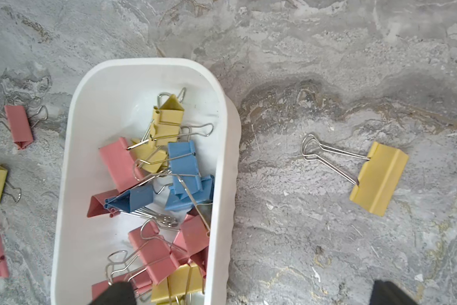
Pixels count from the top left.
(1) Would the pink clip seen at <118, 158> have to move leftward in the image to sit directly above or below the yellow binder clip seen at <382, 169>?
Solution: no
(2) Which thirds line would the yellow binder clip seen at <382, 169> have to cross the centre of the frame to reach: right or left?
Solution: left
